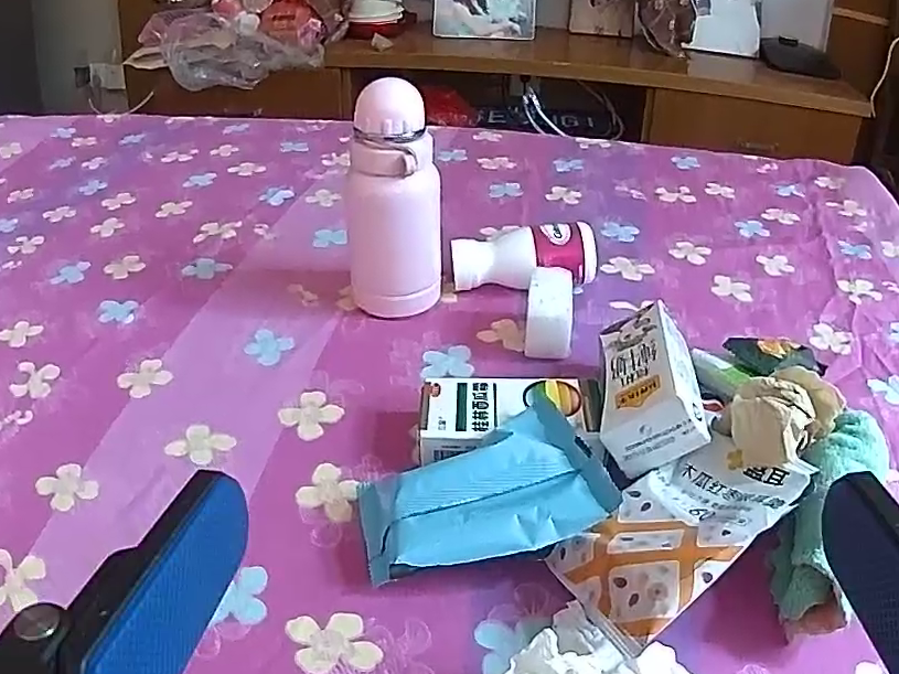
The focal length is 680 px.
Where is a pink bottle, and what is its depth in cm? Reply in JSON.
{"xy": [394, 180], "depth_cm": 43.9}
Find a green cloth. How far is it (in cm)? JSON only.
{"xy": [804, 584], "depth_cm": 27.3}
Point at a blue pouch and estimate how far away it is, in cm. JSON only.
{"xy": [528, 489], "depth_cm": 31.1}
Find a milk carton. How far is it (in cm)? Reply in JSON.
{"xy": [656, 419], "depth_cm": 33.1}
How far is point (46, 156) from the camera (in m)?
0.747
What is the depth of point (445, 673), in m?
0.259
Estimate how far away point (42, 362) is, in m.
0.405
